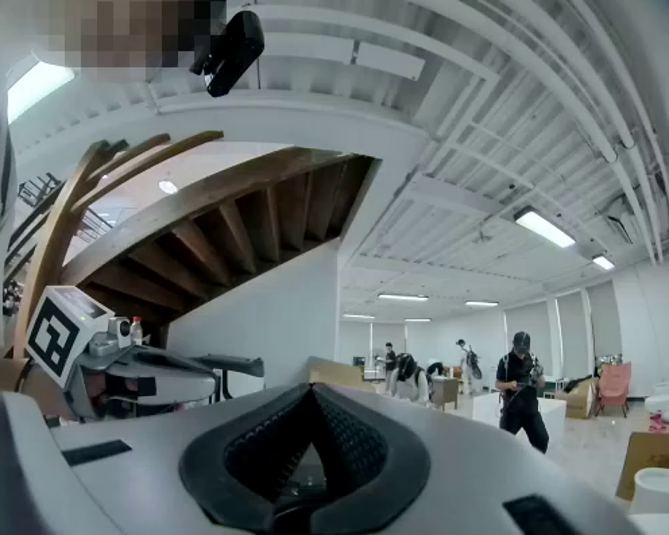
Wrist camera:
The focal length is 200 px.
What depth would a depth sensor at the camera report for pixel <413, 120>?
Relative to the camera, pixel <413, 120> sits at a depth of 3.1 feet.
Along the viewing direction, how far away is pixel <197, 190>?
Pixel <197, 190> appears at a camera distance of 2.8 feet.
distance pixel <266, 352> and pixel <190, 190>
The estimated distance from pixel <190, 190> to pixel <266, 352> is 5.2 feet.
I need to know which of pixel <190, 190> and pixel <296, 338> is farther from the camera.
Between pixel <190, 190> and pixel <296, 338>, the more distant from the lens is pixel <296, 338>.
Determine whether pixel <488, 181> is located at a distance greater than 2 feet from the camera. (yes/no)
Yes
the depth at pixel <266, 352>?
The distance between the lens and pixel <266, 352> is 6.1 feet.
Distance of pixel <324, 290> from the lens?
The camera is separated from pixel <324, 290> by 7.2 feet.
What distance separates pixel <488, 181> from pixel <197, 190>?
Straight-line distance, pixel <488, 181> to pixel <197, 190>: 7.1 feet.
